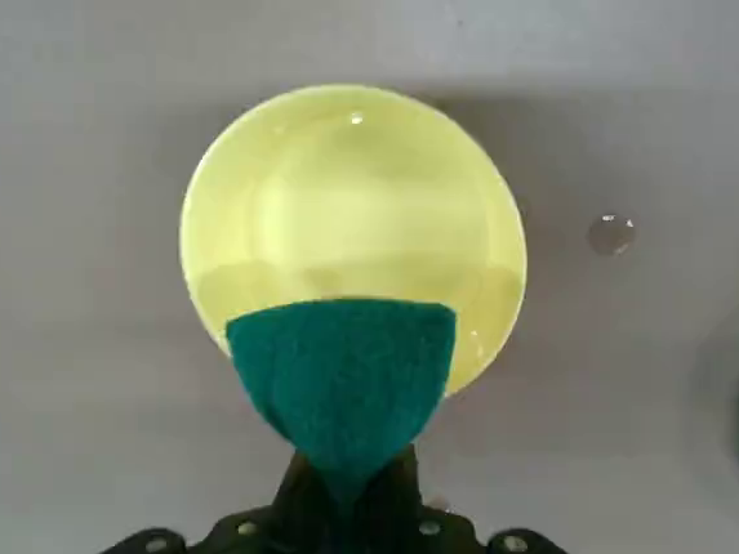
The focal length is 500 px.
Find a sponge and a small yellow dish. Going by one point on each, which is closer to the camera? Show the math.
Sponge: pixel (341, 379), depth ≈ 13.2 cm
Small yellow dish: pixel (355, 193), depth ≈ 19.8 cm
Comparison: 13.2 < 19.8
Closer: sponge
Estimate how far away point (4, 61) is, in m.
0.199
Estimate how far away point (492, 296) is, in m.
0.187
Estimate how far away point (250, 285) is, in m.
0.203
